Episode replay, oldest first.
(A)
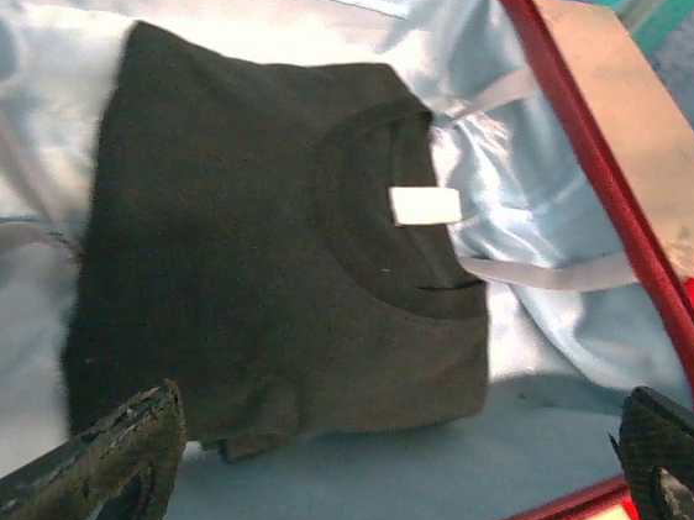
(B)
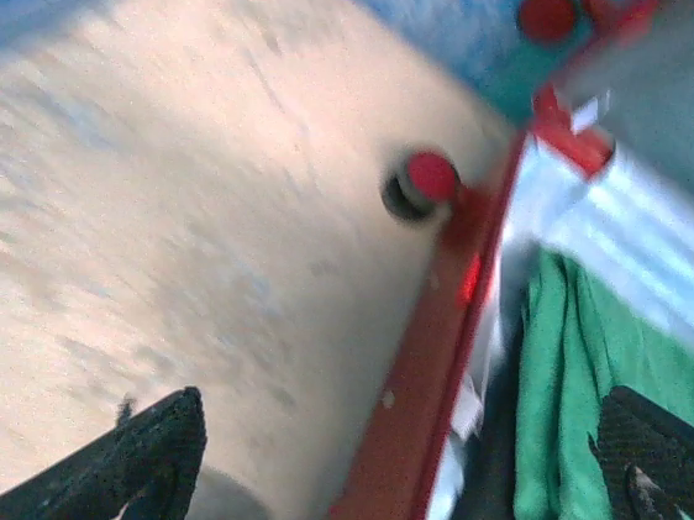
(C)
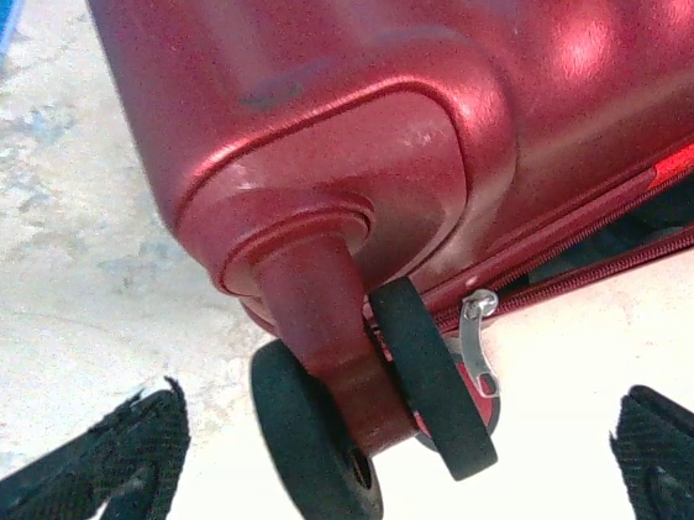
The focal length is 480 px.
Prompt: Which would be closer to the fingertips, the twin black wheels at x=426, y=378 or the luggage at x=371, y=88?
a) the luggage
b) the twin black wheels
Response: b

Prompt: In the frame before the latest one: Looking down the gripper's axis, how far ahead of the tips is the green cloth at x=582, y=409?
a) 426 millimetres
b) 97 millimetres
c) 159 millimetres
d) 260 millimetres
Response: c

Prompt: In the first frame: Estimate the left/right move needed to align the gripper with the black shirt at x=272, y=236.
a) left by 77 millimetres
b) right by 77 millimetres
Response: a

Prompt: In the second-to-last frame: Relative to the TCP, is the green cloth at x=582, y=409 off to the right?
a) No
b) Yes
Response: b

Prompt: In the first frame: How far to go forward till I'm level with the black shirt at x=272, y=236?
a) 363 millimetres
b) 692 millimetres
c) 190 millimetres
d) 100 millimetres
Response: c

